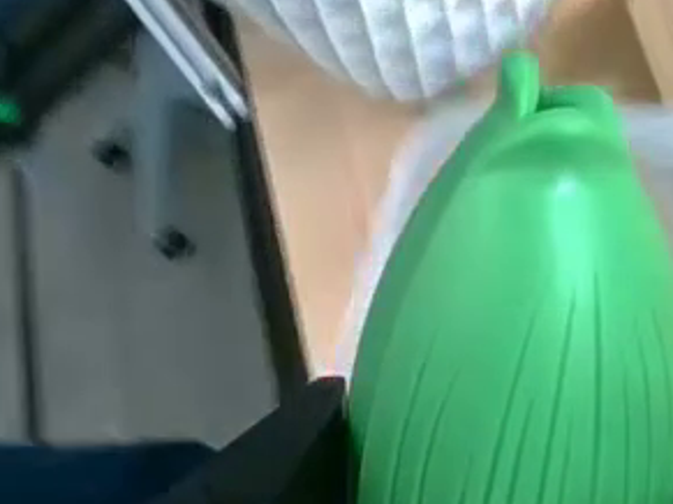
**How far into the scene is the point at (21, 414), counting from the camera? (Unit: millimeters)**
I'd estimate 2103 millimeters.

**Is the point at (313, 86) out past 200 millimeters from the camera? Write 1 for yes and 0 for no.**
1

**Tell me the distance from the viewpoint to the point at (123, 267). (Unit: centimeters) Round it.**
196 centimeters from the camera.

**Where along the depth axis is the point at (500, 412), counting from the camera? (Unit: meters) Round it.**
Approximately 0.08 meters.

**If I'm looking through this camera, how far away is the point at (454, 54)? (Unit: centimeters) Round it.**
The depth is 30 centimeters.

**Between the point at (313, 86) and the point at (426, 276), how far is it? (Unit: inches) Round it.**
~13 inches

